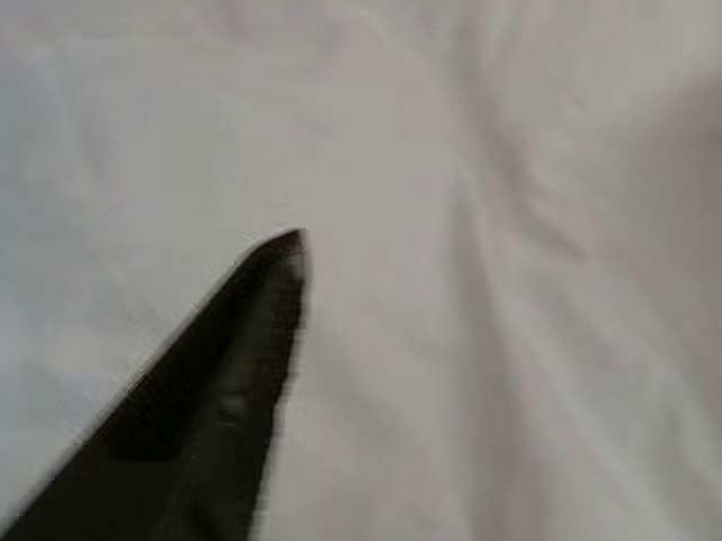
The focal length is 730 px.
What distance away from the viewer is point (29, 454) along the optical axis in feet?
1.002

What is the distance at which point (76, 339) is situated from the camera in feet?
1.029

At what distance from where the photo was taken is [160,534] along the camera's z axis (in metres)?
0.073

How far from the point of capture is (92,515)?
0.249 feet

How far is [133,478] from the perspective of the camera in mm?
80

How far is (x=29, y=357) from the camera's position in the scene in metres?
0.316
